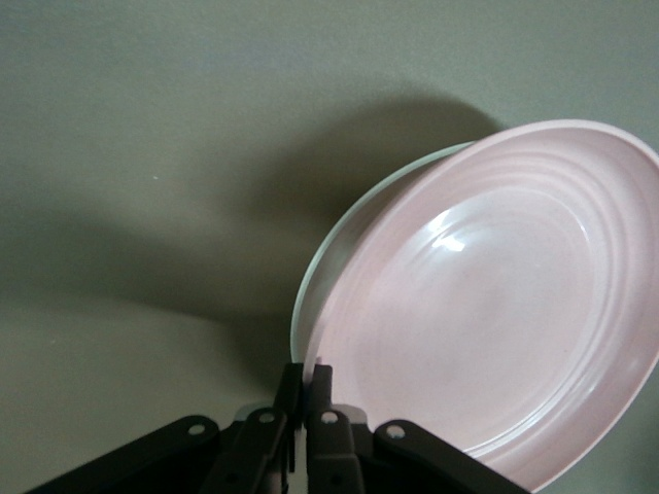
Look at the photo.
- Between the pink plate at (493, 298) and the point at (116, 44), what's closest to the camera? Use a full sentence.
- When the pink plate at (493, 298) and the point at (116, 44) are compared by distance to the camera, the closer is the point at (116, 44).
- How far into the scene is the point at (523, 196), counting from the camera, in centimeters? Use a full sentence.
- In this image, the depth of the point at (523, 196) is roughly 16.9 cm.
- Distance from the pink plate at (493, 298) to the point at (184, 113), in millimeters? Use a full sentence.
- In the real scene, the point at (184, 113) and the pink plate at (493, 298) are separated by 163 mm, point to point.
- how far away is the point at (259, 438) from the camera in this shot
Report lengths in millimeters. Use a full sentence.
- The point at (259, 438) lies at roughly 106 mm from the camera.
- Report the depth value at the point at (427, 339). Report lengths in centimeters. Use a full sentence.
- The point at (427, 339) has a depth from the camera of 19.0 cm.
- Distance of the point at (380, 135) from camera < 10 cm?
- No.
